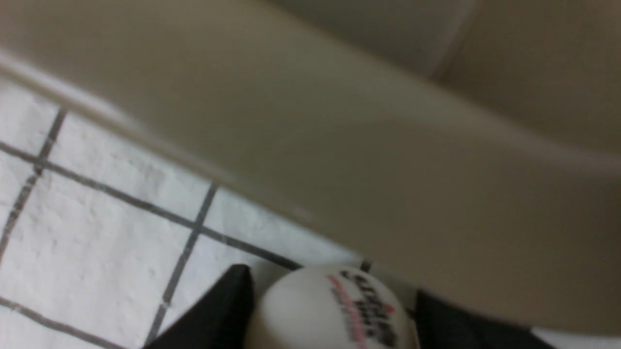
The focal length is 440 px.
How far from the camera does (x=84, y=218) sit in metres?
0.124

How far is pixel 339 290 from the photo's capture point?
0.094 meters

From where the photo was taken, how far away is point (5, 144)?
125 millimetres

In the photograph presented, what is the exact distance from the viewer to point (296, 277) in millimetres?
100

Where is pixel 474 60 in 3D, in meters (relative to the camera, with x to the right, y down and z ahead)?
(0.043, -0.034, 0.124)

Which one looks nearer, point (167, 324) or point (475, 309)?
point (475, 309)

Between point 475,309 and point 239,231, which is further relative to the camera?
point 239,231

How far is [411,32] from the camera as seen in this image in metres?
0.122

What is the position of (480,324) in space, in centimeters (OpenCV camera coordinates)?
(3.0, 2.7, 8.4)

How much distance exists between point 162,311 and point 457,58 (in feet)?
0.355

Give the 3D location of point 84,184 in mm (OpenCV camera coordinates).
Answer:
(-66, 1, 125)

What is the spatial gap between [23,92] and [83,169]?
1.10 inches

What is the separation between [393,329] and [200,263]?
0.059 m

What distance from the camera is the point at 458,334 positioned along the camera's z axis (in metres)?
0.087

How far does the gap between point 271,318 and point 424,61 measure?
7.9 centimetres

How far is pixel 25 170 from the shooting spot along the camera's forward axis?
0.409 feet

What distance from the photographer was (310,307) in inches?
3.56

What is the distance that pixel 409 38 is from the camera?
0.401ft

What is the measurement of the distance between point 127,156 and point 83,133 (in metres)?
0.014
